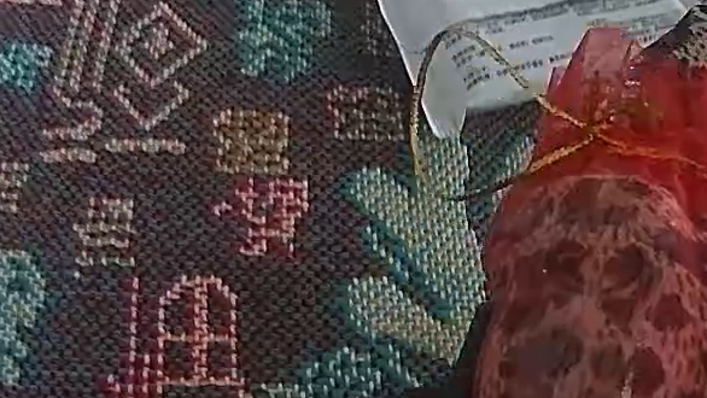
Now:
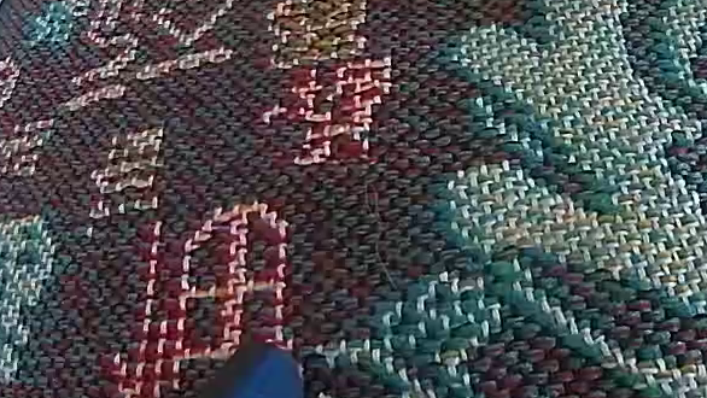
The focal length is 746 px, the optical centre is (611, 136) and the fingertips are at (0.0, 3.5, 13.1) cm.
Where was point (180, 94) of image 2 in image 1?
[144, 173]
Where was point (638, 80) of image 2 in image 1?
[472, 232]
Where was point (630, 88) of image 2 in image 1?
[466, 237]
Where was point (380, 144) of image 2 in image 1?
[301, 249]
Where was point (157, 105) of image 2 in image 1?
[126, 178]
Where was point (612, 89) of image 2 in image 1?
[455, 236]
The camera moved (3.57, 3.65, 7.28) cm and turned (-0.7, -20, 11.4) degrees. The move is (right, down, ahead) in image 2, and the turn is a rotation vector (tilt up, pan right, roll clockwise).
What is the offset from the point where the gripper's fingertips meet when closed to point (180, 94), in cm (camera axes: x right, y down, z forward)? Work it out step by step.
In image 1: (144, 173)
Lens distortion: too large to triangulate
Depth by eye ≈ 14.4 cm
Right of the camera ≈ -9.5 cm
Down from the camera ≈ -0.9 cm
Offset = (right, down, depth) - fingertips = (-9.5, -0.9, 14.4) - (0.0, 3.5, 13.1) = (-9.5, -4.4, 1.3) cm
Between the fingers? no
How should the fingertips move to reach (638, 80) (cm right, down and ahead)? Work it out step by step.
In image 1: (472, 232)
Lens distortion: small
Without the rotation = (472, 232) rotated by (0.7, 20, -11.4) degrees = (754, 222)
Parallax in y = 222 - 80 = 142 px
Pixels from centre = 222 - 136 = 86 px
Depth = (focal length · move down - pixels from centre · move ahead) / parallax = (746 · 3.65 - 86 · 7.28) / 142 = (2722.9 - 626.08) / 142 = 2096.82 / 142 = 14.8 cm
Right of the camera = (x - centre x) · depth / focal length = (638 - 611) · 14.8 / 746 = 0.5 cm
Down from the camera = (y - centre y) · depth / focal length = (80 - 136) · 14.8 / 746 = -1.1 cm
Offset = (right, down, depth) - fingertips = (0.5, -1.1, 14.8) - (0.0, 3.5, 13.1) = (0.5, -4.6, 1.7) cm
Between the fingers? no
